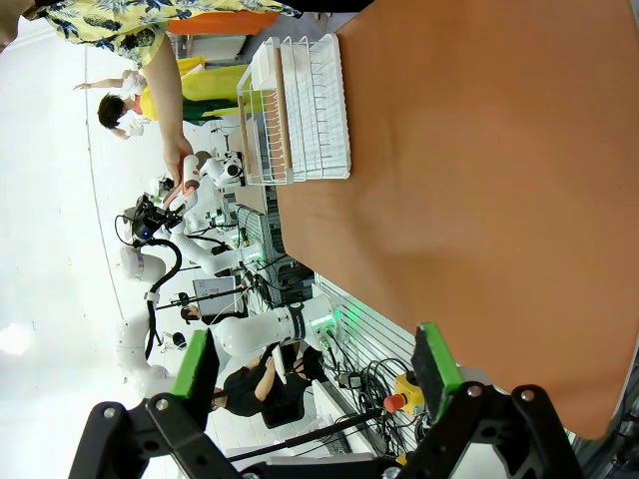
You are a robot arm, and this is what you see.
1. I'd like the distance from the camera to the point at 12,183. (Unit: m)
3.327
2. If I'm looking through this camera, how far away is the point at 538,295? (Unit: m)
0.367
3. How much distance separates the camera from the point at 537,215? (Unit: m)
0.353
4. Can you tell me which is farther away, the point at 206,104 or the point at 354,360?
point at 206,104
5. Give me the direct distance from the point at 206,104 to the point at 275,249. (Unit: m)
1.156
